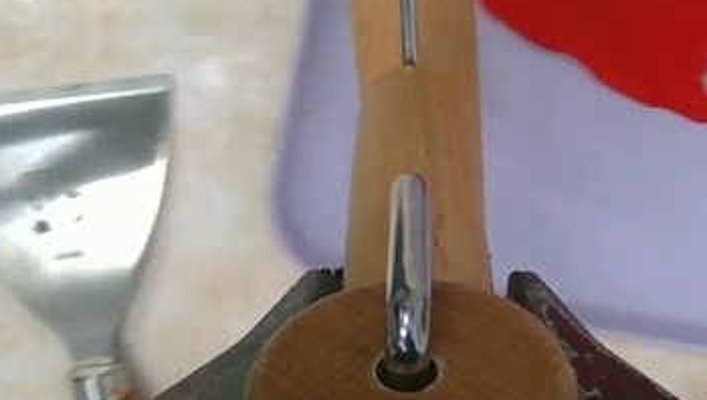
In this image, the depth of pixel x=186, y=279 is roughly 32.2 centimeters.
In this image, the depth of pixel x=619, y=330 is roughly 32.8 centimeters.
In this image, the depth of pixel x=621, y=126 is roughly 29.6 centimeters.
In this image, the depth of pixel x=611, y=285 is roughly 32.0 centimeters.
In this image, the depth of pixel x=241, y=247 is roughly 31.6 centimeters.
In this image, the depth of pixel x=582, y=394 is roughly 9.2 centimeters.
